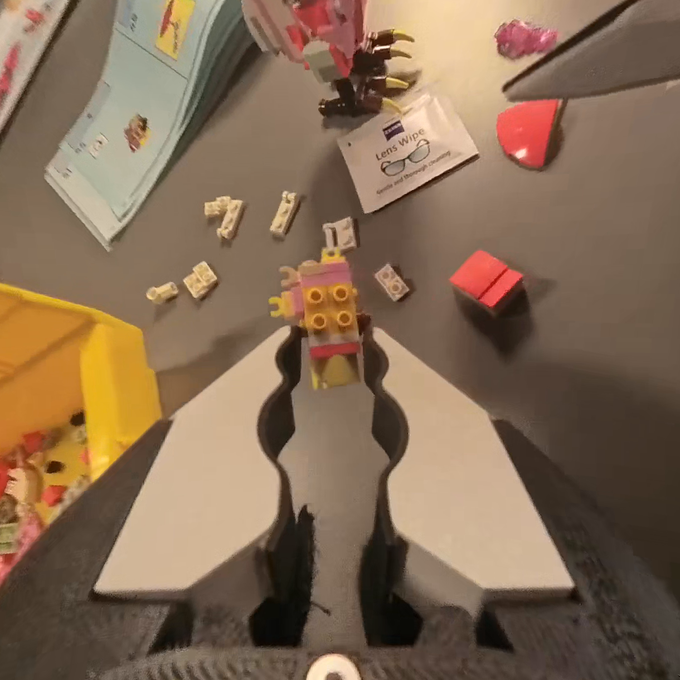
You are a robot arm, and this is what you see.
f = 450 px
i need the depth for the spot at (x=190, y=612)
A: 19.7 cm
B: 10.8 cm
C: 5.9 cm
C
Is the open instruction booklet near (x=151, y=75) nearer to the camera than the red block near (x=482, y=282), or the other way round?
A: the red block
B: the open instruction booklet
A
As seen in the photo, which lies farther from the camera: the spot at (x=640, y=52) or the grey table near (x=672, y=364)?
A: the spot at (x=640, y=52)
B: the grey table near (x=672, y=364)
B
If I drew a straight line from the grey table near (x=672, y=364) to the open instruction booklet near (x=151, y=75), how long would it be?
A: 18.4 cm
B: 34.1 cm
B
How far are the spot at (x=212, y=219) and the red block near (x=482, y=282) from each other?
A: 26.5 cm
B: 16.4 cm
B
